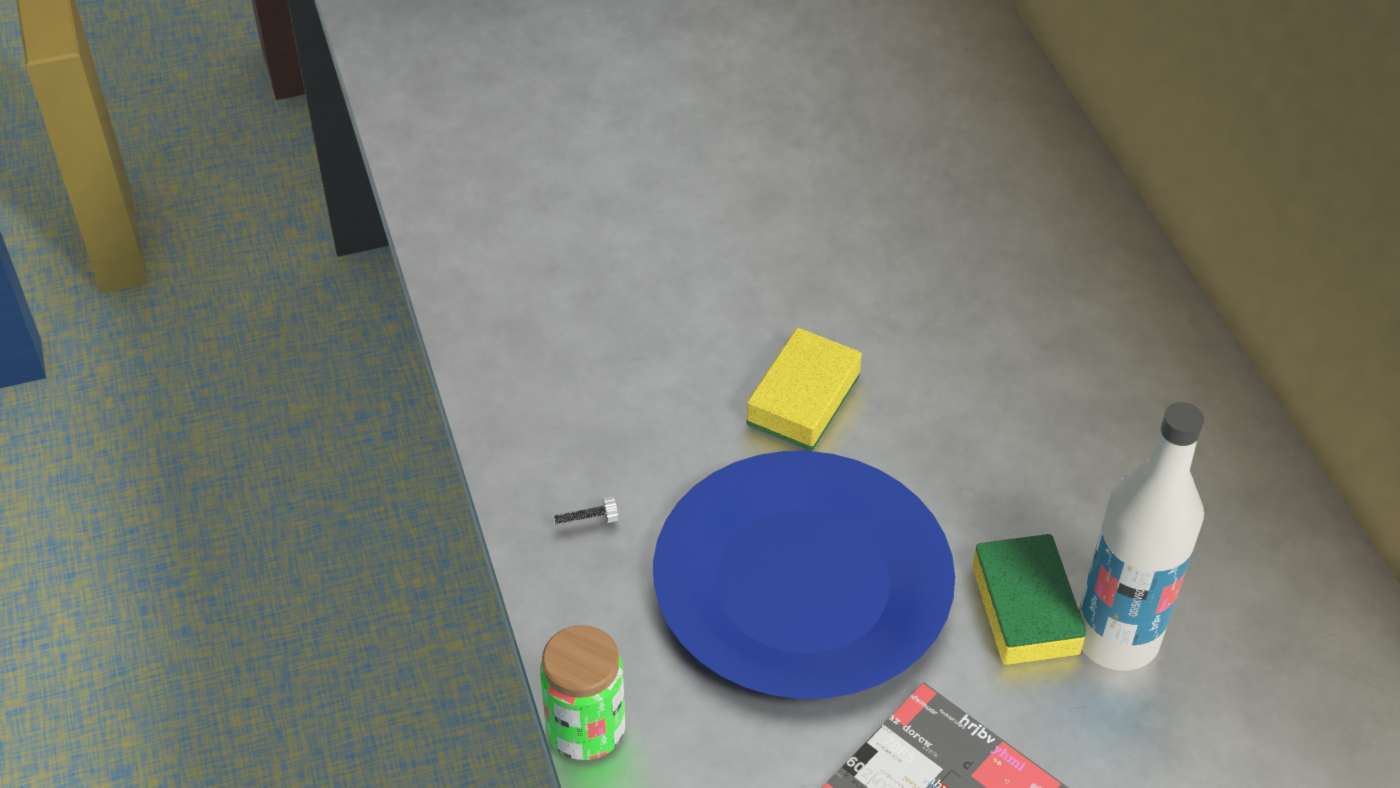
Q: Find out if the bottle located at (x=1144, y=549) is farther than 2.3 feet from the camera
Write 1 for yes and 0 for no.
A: 1
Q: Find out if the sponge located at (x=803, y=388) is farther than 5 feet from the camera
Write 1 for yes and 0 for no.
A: 1
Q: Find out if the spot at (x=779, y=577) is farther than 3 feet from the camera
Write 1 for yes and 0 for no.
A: 1
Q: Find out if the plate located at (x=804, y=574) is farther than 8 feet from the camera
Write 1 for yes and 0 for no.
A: 0
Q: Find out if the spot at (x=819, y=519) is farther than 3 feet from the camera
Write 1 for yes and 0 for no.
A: 1
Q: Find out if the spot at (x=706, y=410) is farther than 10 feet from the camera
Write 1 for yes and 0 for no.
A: 0
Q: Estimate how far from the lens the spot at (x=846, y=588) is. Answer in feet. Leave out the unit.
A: 5.8
